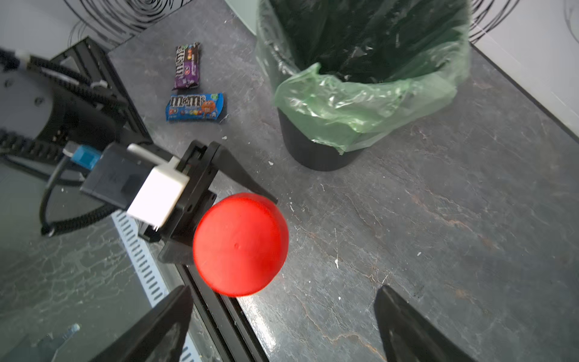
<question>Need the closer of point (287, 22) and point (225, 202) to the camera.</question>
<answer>point (225, 202)</answer>
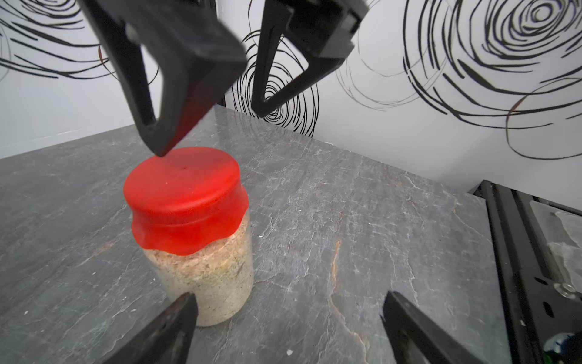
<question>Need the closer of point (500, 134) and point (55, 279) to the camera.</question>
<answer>point (55, 279)</answer>
